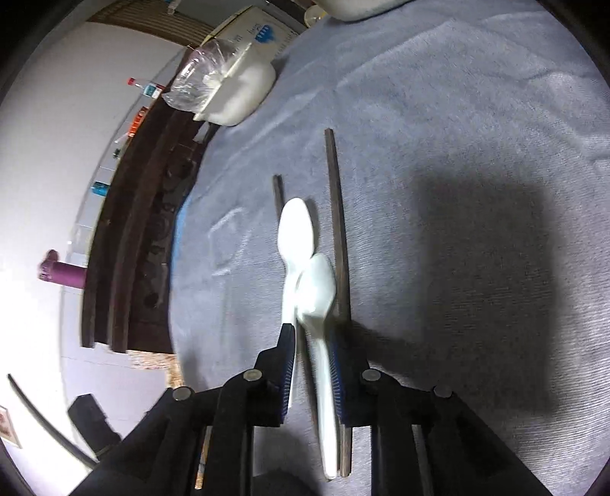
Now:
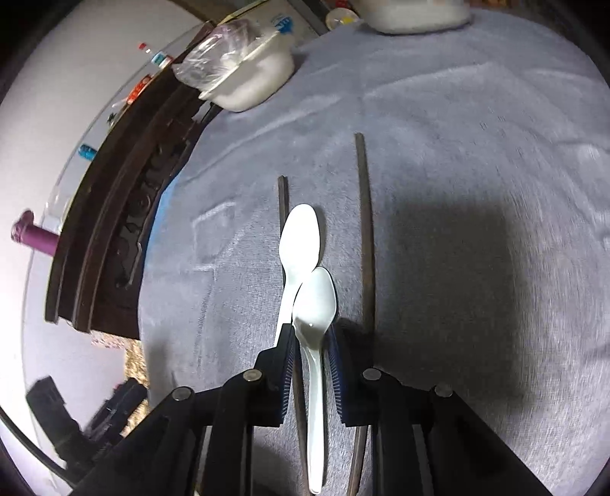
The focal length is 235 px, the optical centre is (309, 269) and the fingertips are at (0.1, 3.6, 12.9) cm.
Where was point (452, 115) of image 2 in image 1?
[418, 81]
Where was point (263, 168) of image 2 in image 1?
[261, 172]
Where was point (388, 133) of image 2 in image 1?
[361, 113]
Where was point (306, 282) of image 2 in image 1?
[306, 269]
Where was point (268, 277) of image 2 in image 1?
[274, 268]
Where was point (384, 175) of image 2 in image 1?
[361, 153]
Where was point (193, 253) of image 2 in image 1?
[210, 261]
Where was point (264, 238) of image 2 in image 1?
[267, 234]
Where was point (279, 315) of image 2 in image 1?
[283, 306]
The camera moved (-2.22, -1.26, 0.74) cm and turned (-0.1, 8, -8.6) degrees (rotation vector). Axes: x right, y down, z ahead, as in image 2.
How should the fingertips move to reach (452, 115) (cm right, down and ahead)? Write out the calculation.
Match in image 1: (418, 81)
Lens distortion: large, but it mostly cancels out here
Without the rotation = (418, 81) rotated by (0.1, -8, 8.6) degrees = (405, 106)
Shift in x = 405 − 452 = -47 px
Pixels from centre = 405 − 309 = 96 px
Depth = (focal length × move right − pixels from centre × move ahead) / shift = (235 × (-2.22) − 96 × 0.74) / (-47) = (-521.7 − 71.04) / (-47) = -592.74 / (-47) = 12.6 cm
Right of the camera ≈ 11.0 cm
Down from the camera ≈ -11.8 cm
From the fingertips = (right, down, depth) − fingertips = (11.0, -11.8, 12.6) − (0.1, 3.6, 12.9) = (10.9, -15.4, -0.3) cm
If I closed now, would that point be between the fingertips? no
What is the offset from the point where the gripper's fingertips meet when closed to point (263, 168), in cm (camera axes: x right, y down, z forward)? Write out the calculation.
Match in image 1: (261, 172)
Lens distortion: small
Without the rotation = (261, 172) rotated by (0.1, -8, 8.6) degrees = (242, 159)
Shift in x = 242 − 263 = -21 px
Pixels from centre = 242 − 309 = -67 px
Depth = (focal length × move right − pixels from centre × move ahead) / shift = (235 × (-2.22) − (-67) × 0.74) / (-21) = (-521.7 − (-49.58)) / (-21) = -472.12 / (-21) = 22.5 cm
Right of the camera ≈ -4.7 cm
Down from the camera ≈ -10.5 cm
From the fingertips = (right, down, depth) − fingertips = (-4.7, -10.5, 22.5) − (0.1, 3.6, 12.9) = (-4.8, -14.1, 9.6) cm
If I closed now, would that point be between the fingertips? no
